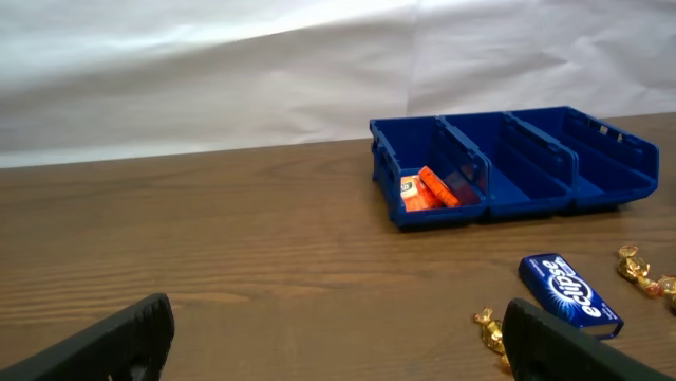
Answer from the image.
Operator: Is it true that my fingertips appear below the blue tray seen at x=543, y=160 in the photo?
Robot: Yes.
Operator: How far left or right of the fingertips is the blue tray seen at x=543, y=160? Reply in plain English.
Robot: The lateral shift required before the jaws line up with the blue tray seen at x=543, y=160 is 23.6 centimetres to the right.
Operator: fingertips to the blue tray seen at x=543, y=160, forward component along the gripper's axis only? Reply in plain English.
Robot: Looking down the gripper's axis, the fingertips are behind the blue tray seen at x=543, y=160 by 33.0 centimetres.
